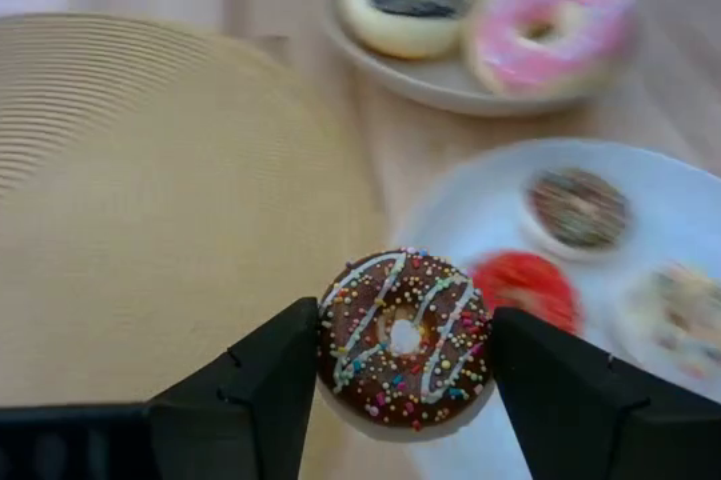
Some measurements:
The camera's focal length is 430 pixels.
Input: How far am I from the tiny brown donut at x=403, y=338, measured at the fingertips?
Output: 0.007 m
